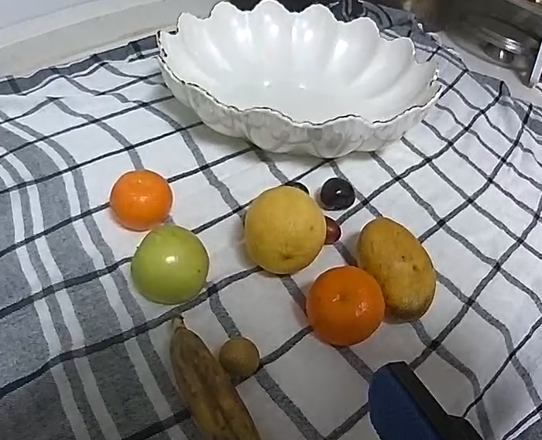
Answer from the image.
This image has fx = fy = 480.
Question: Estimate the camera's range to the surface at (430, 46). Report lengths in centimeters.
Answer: 66.0

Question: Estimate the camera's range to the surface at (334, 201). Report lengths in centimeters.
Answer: 37.6

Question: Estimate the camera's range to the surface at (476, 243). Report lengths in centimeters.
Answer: 37.8

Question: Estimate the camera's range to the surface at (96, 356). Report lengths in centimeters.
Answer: 26.1

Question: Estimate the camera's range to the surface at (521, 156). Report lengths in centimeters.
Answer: 49.4

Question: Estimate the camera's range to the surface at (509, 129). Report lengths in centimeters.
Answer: 52.9

